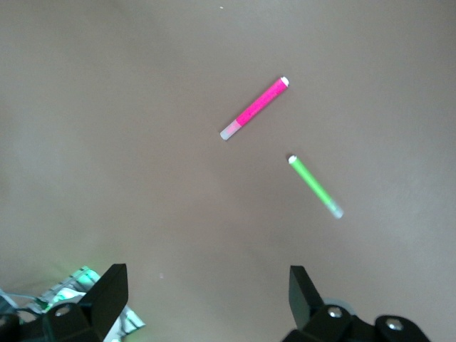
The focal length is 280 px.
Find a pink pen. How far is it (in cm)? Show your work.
Position in the image: (278, 88)
Edge pixels: (222, 138), (287, 79)
Span in the image = √((287 - 222)² + (138 - 79)²) = 88 px
Physical span ≈ 13.4 cm
Distance = focal length · physical span / span in the image = 280 · 13.4 / 88 = 42.6 cm
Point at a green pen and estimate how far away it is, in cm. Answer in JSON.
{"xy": [300, 167], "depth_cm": 44.6}
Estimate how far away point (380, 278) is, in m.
0.497
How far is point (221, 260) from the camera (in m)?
0.537
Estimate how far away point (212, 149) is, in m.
0.467
